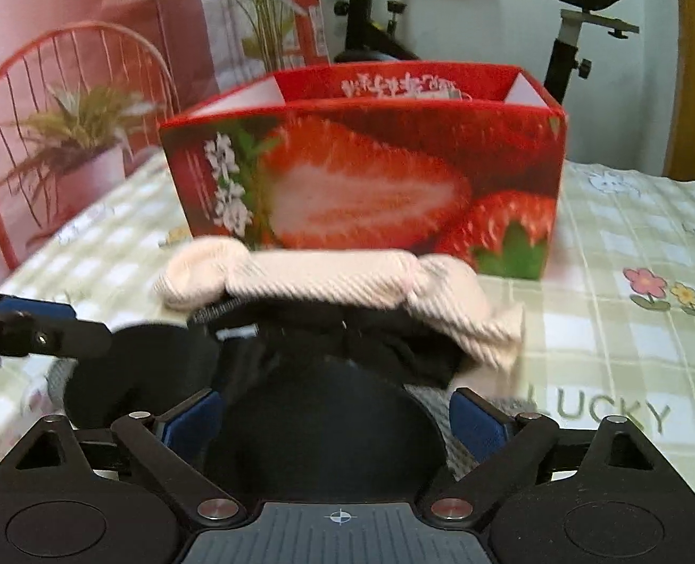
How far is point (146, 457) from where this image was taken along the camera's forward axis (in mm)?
67

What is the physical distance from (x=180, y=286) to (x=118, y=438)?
0.21m

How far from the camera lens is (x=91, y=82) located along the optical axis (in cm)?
50.3

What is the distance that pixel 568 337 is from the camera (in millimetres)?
224

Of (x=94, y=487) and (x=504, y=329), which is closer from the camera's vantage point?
(x=94, y=487)

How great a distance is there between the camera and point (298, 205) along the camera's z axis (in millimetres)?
293

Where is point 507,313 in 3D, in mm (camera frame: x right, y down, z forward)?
(79, 15, 185)

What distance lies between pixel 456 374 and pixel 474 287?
50mm

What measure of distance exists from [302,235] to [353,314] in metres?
0.11

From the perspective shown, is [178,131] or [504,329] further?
[178,131]

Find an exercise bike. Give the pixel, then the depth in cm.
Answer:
(576, 29), 68.8 cm

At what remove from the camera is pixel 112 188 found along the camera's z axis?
608 mm

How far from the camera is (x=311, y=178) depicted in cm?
27.5

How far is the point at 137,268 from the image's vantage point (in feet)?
1.16

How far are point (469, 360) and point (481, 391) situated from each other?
0.072 ft

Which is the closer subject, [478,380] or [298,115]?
[478,380]

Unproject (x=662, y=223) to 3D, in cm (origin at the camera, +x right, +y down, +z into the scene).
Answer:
(33.2, -6.6, 31.7)

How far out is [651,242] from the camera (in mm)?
294
